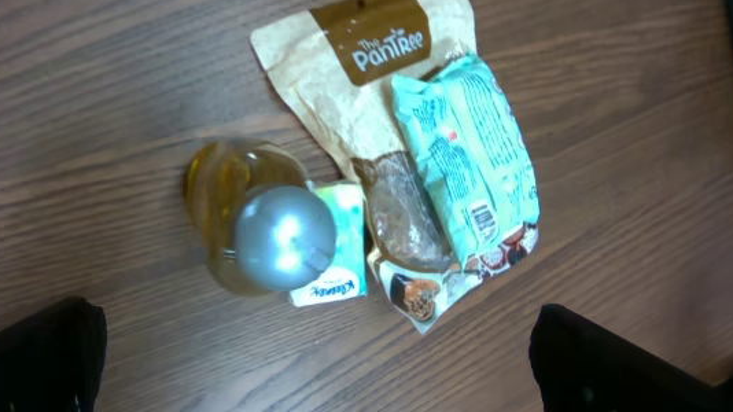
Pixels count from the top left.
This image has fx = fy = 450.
* **lateral correction for the pale blue packet at (459, 128):** Right
